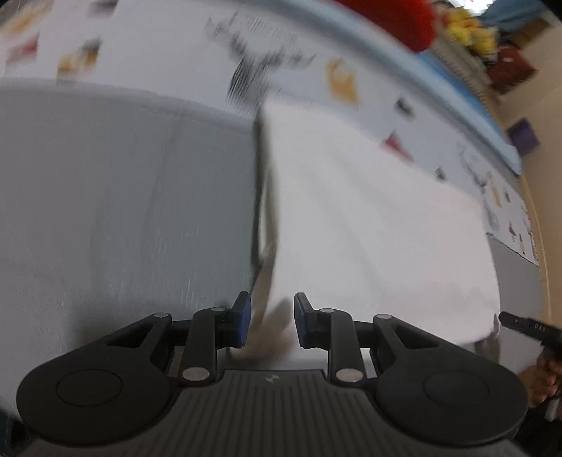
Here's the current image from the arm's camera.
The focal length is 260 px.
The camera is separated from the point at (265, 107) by 27cm.
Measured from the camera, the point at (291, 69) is 33cm away.
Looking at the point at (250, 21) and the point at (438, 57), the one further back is the point at (438, 57).
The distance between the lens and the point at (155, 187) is 20cm.
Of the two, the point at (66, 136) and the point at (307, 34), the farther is the point at (307, 34).
